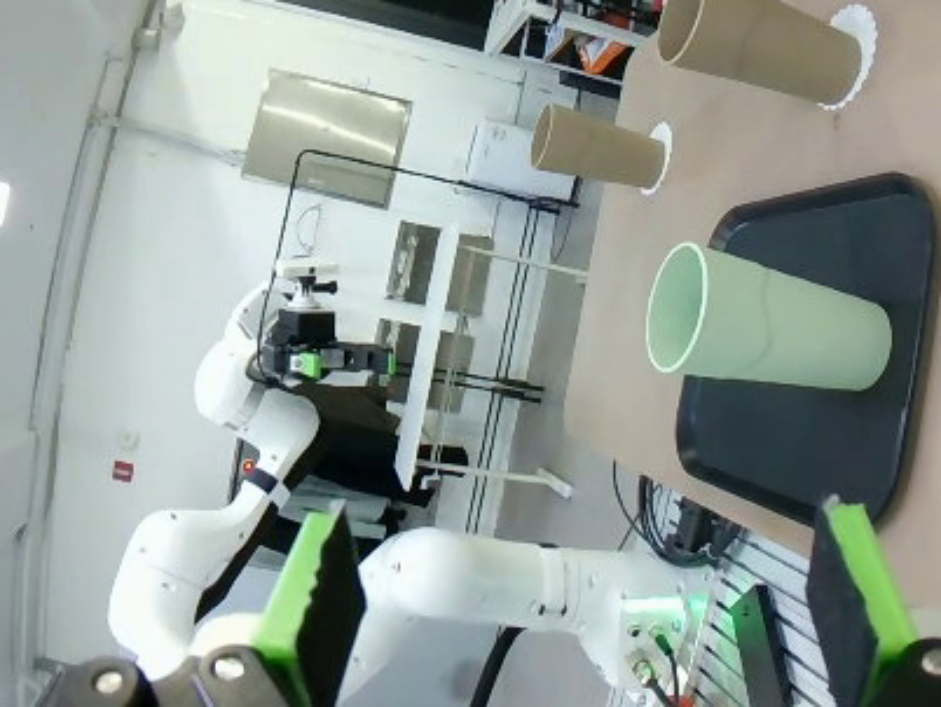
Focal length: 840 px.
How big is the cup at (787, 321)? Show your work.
Real size ≈ 17.5 cm
Edges: (648, 305), (890, 333)
Apparent size = √((890 − 648)² + (333 − 305)²) = 244 px
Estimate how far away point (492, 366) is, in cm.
434.3
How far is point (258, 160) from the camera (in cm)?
425.7
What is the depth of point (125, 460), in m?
3.975
